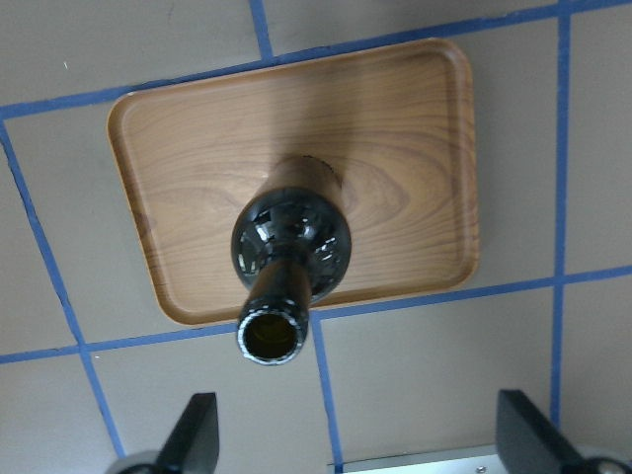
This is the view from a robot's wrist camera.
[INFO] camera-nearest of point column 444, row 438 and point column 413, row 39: Point column 413, row 39.
